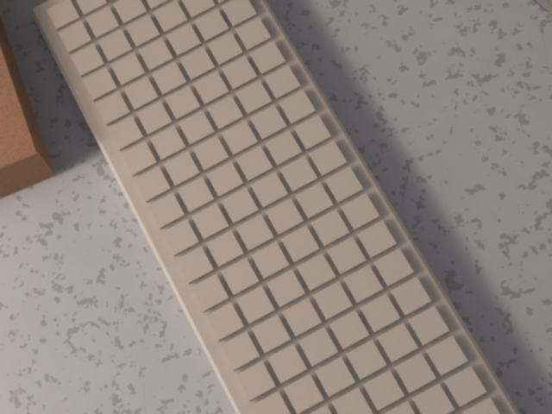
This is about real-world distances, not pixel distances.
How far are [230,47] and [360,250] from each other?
0.152 metres

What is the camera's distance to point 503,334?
684mm

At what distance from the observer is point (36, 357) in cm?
71.7

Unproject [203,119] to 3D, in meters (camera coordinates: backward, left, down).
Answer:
(-0.740, 0.043, -0.051)

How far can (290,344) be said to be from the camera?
0.684 metres

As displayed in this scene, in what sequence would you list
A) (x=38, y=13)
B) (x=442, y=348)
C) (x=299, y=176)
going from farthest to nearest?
(x=38, y=13)
(x=299, y=176)
(x=442, y=348)

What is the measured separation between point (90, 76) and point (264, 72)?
10.6 centimetres

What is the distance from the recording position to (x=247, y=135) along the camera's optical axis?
73.2cm

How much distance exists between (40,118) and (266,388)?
22.9cm

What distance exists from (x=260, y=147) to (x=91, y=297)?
0.426ft

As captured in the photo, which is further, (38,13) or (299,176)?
(38,13)

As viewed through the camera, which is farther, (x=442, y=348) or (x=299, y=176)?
(x=299, y=176)

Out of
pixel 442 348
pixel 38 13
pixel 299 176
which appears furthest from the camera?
pixel 38 13

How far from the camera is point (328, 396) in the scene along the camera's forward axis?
0.671 m

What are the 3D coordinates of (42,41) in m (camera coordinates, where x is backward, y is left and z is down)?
(-0.796, 0.147, -0.104)

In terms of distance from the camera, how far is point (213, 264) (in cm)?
70.8

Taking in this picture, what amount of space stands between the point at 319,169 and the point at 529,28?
0.155 metres

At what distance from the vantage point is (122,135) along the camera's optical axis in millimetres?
744

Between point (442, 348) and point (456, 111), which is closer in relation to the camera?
point (442, 348)

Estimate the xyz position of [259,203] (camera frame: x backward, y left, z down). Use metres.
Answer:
(-0.718, 0.010, -0.002)

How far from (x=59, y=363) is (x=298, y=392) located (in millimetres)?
142

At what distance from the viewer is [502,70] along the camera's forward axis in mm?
743

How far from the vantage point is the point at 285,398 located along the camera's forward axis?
0.673 metres
